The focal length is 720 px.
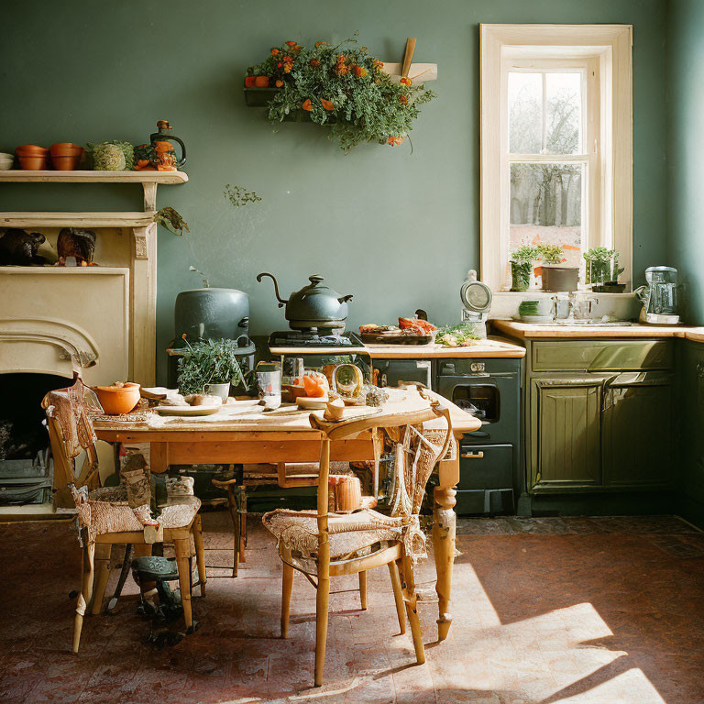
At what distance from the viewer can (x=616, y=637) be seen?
2594mm

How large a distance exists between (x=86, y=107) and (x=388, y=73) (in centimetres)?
181

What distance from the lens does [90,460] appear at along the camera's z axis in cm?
272

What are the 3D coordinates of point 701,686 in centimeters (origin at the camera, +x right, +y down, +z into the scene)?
(110, 105, 226)

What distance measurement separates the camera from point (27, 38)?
425cm

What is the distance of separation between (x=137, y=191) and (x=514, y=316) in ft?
8.00

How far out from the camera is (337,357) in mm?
3836

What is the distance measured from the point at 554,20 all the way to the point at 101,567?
13.1 ft

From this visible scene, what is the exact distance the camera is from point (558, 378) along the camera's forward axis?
3982 millimetres

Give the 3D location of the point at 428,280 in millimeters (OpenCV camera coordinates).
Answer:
(479, -445, 4504)

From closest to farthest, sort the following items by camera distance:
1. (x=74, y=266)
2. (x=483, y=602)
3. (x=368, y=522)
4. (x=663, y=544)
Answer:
1. (x=368, y=522)
2. (x=483, y=602)
3. (x=663, y=544)
4. (x=74, y=266)

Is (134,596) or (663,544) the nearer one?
(134,596)

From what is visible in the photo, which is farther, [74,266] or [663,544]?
[74,266]

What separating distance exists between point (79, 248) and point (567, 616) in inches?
129

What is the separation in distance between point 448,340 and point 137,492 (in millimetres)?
2066

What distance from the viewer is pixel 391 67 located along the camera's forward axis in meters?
4.29

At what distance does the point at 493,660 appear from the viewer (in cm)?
243

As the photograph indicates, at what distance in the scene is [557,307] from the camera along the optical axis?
4539mm

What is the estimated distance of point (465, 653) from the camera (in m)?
2.48

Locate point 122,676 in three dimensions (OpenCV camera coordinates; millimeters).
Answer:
(-740, 1044, 2316)

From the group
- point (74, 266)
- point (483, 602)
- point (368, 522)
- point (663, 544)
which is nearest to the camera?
point (368, 522)

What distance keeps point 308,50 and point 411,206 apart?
110 cm

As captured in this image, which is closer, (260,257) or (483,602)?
(483,602)
